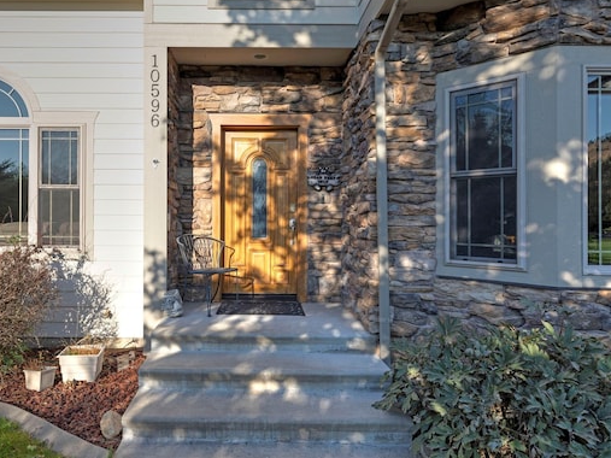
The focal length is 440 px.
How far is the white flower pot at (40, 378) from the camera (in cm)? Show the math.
Endpoints: (23, 371), (56, 371)
Actual size ~ 26.7 cm
Apparent size = 56 - 23 = 33 px
Distance = focal length * actual size / apparent size = 440 * 26.7 / 33 = 356.0 cm
